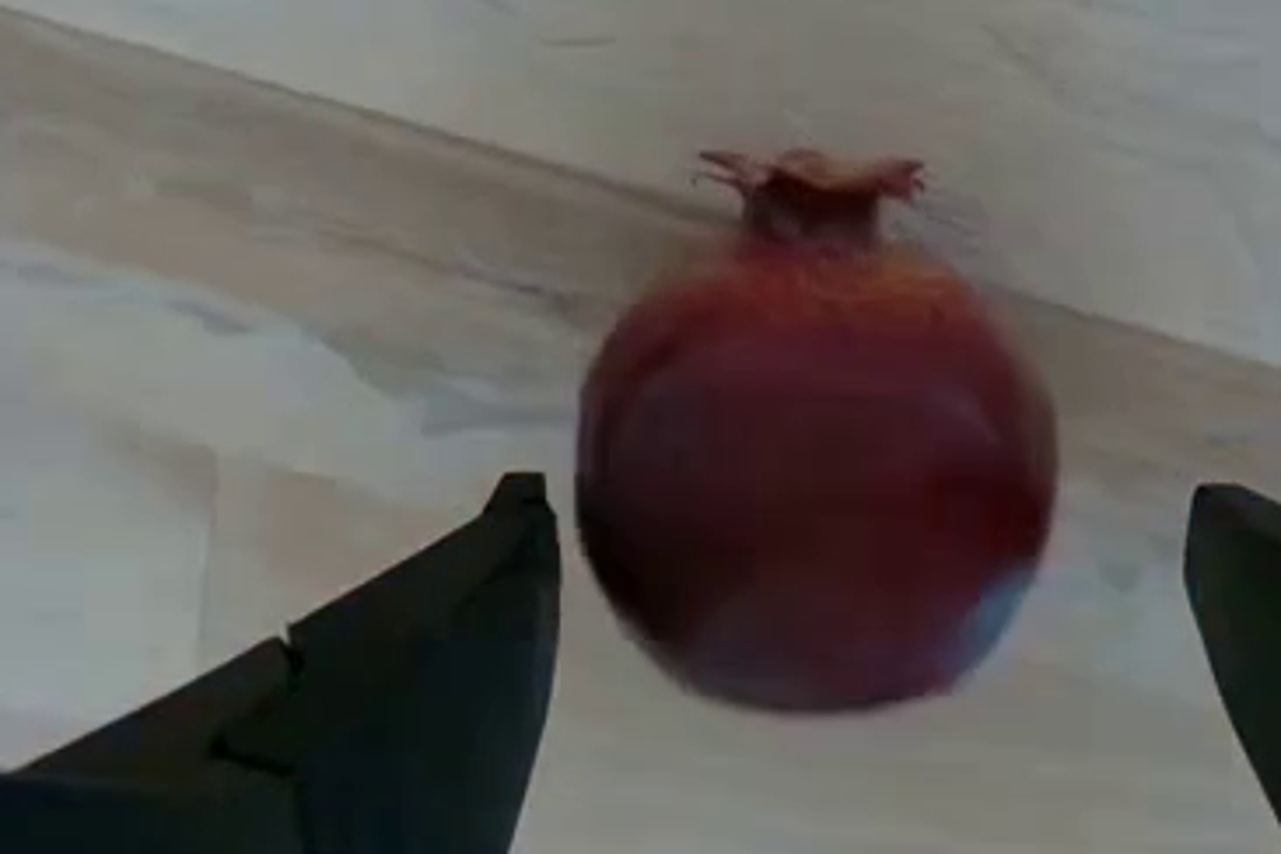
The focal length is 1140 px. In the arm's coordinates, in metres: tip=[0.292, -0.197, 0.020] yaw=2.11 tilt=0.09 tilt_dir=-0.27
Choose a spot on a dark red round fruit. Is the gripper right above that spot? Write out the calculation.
Dark red round fruit: pixel (813, 411)
Going straight down, the gripper lands at: (869, 527)
Offset right in the picture ≈ -0.006 m
Offset up in the picture ≈ 0.017 m
Picture right, in the arm's axes = (cos(yaw), sin(yaw)) = (cos(2.11), sin(2.11)) = (-0.513, 0.858)
Picture up, in the arm's axes = (-sin(yaw), cos(yaw)) = (-0.858, -0.513)
Move = offset right × picture right + offset up × picture up = -0.006 × (-0.513, 0.858) + 0.017 × (-0.858, -0.513) = (-0.012, -0.014) m
Target = tip + move = (0.292, -0.197) + (-0.012, -0.014) = (0.280, -0.211) m
Distance to move = √((-0.012)² + (-0.014)²) = 0.018 m
Lined up (within 0.02 m)? 0.018 < 0.02, so yes
